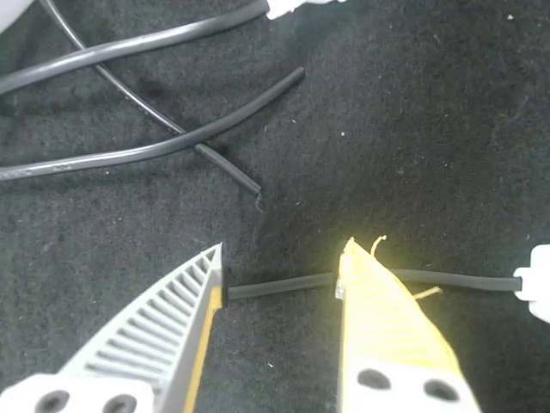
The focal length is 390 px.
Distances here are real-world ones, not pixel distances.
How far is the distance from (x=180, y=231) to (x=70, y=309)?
0.051 metres

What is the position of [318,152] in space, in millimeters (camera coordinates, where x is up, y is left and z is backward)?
(19, -21, -151)

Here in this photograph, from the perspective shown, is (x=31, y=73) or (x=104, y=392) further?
(x=31, y=73)

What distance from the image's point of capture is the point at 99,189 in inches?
5.94

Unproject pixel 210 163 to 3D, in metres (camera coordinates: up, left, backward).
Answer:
(0.014, 0.021, -0.151)

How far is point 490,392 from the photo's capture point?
150mm

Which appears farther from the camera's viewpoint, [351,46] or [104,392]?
[351,46]

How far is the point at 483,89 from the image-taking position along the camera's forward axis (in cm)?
15.1

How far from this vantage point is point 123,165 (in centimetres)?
15.1

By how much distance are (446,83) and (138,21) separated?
0.397ft

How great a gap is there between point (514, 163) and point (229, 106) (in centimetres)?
11.2

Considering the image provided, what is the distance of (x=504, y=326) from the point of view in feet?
0.493

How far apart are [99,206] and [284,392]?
0.101 meters

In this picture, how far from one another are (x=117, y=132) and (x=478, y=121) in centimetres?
13.9

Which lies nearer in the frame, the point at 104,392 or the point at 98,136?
the point at 104,392

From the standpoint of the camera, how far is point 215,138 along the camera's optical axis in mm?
151

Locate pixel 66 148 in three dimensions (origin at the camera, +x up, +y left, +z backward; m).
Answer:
(0.020, 0.076, -0.151)

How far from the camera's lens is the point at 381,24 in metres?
0.151

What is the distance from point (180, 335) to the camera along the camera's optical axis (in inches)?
3.67

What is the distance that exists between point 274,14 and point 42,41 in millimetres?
91

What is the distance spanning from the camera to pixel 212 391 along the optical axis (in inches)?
5.93
